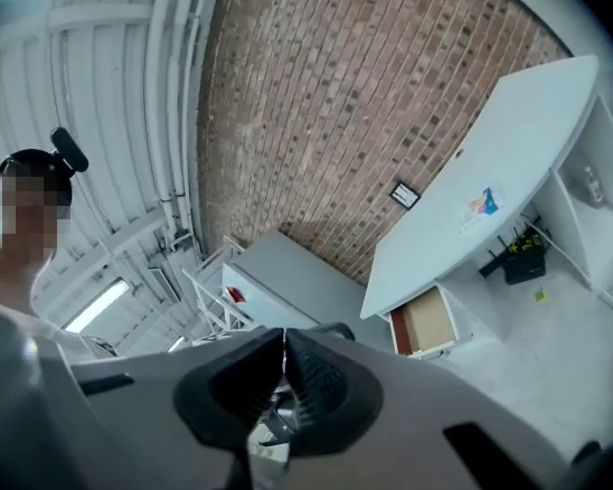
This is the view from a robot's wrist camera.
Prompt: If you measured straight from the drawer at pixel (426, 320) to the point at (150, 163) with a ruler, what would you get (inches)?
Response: 99.9 inches

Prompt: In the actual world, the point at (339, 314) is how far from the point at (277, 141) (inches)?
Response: 50.1 inches

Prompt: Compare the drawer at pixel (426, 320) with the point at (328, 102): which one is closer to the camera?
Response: the drawer at pixel (426, 320)

